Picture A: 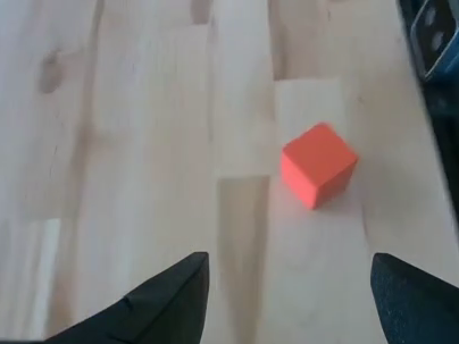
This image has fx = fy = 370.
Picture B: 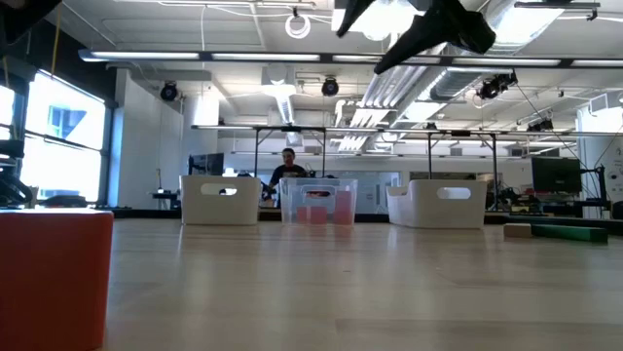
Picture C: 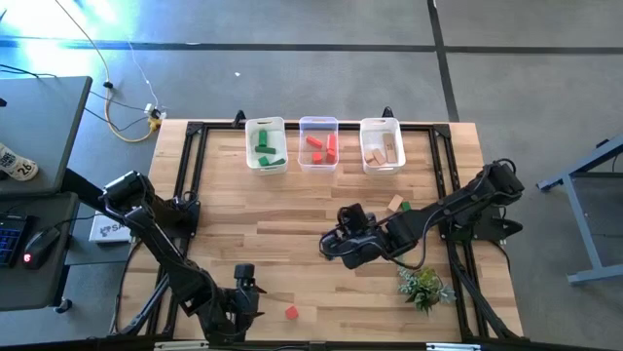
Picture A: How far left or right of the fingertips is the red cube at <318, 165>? Should be 1.7 centimetres to the right.
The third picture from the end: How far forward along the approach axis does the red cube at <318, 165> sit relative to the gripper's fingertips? Approximately 8.6 centimetres.
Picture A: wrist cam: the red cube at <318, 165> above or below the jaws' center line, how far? Looks like 1.2 centimetres up.
